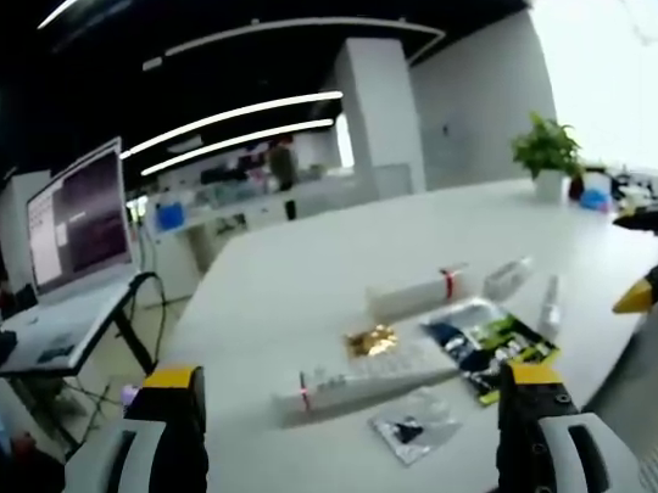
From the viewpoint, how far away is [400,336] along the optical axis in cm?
30.1

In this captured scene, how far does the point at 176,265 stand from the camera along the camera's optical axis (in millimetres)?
2372

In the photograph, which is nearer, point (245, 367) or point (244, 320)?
point (245, 367)

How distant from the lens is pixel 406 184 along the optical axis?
2.049 meters

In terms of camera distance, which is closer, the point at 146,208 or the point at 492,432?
the point at 492,432

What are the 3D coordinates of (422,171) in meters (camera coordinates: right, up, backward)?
(1.105, 0.914, -2.857)

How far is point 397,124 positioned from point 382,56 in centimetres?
86.2

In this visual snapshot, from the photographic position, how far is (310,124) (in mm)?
4829

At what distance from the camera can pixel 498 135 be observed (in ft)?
6.776

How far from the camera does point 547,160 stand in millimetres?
677

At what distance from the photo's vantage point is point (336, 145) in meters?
4.997

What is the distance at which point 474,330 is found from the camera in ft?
0.870

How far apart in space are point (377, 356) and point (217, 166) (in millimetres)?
5460

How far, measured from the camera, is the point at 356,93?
2.473 m

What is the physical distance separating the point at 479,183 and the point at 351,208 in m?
2.196

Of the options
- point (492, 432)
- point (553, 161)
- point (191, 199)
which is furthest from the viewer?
point (191, 199)

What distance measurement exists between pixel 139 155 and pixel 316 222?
17.765 ft

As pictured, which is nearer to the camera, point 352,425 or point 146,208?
point 352,425

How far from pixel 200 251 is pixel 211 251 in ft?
0.603

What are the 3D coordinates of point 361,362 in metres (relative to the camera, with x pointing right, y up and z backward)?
(0.032, -0.118, -0.243)

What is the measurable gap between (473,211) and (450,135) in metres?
2.517

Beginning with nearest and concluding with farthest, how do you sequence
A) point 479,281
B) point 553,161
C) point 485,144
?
point 479,281 → point 553,161 → point 485,144

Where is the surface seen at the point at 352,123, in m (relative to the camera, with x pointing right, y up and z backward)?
(0.265, 1.455, -2.794)
